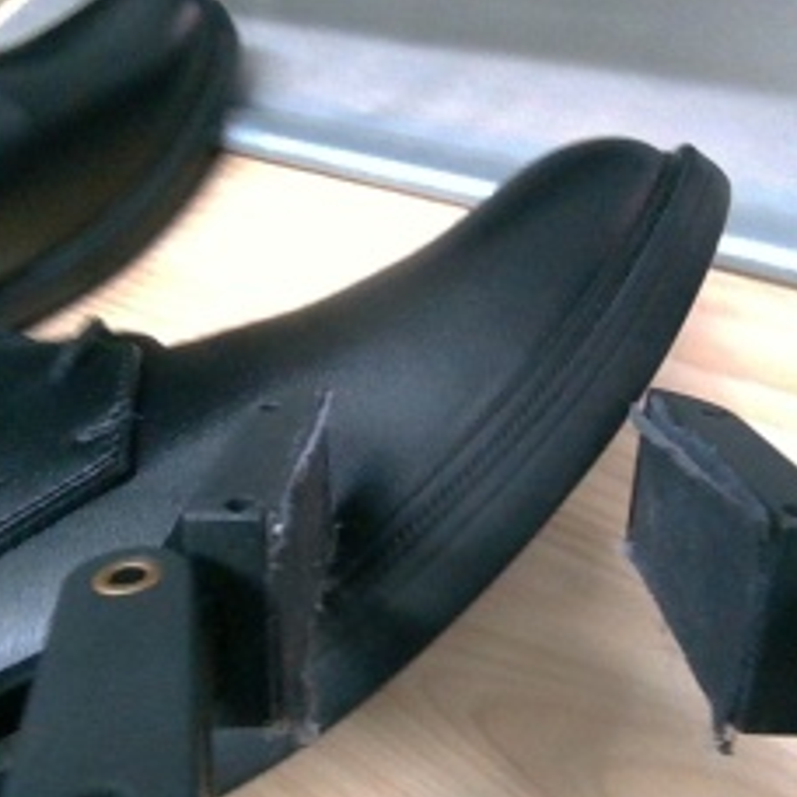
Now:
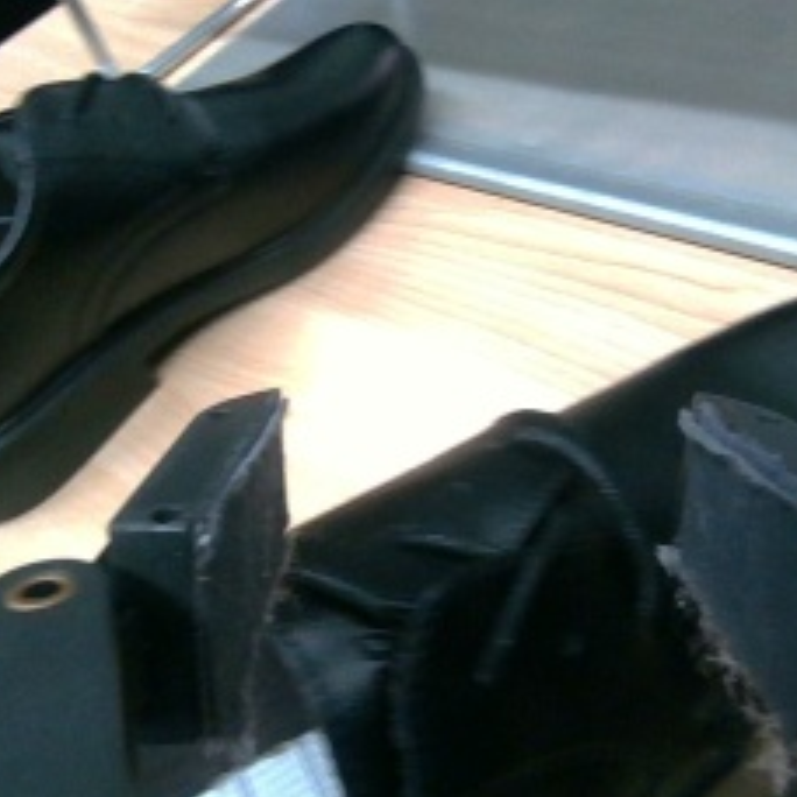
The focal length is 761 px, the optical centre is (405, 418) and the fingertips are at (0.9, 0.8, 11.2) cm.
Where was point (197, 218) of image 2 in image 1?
out of view
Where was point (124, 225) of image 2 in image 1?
out of view
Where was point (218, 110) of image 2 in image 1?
out of view
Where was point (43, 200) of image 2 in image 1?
out of view
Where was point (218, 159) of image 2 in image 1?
out of view
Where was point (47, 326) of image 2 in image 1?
out of view
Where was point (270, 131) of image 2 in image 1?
[29, 117]
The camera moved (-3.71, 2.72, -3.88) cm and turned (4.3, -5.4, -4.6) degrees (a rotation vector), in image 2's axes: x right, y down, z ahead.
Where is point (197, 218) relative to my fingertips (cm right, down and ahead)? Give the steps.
In image 1: out of view, so can't triangulate
Estimated depth ≈ 28.6 cm
Right of the camera = (x - centre x) · depth / focal length = (197 - 405) · 28.6 / 761 = -7.8 cm
Down from the camera = (y - centre y) · depth / focal length = (218 - 418) · 28.6 / 761 = -7.5 cm
From the fingertips = (right, down, depth) - fingertips = (-7.8, -7.5, 28.6) - (0.9, 0.8, 11.2) = (-8.7, -8.3, 17.4) cm
Would the fingertips close on that exact spot? no
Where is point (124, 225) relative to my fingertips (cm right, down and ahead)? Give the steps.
In image 1: out of view, so can't triangulate
Estimated depth ≈ 26.7 cm
Right of the camera = (x - centre x) · depth / focal length = (124 - 405) · 26.7 / 761 = -9.9 cm
Down from the camera = (y - centre y) · depth / focal length = (225 - 418) · 26.7 / 761 = -6.8 cm
From the fingertips = (right, down, depth) - fingertips = (-9.9, -6.8, 26.7) - (0.9, 0.8, 11.2) = (-10.8, -7.6, 15.5) cm
Would the fingertips close on that exact spot? no
